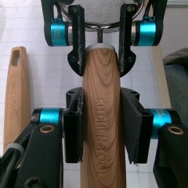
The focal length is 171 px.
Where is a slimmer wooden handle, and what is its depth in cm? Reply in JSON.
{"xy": [16, 102], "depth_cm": 15.2}
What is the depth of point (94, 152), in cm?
7.4
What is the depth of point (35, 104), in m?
0.171
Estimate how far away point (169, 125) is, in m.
0.069
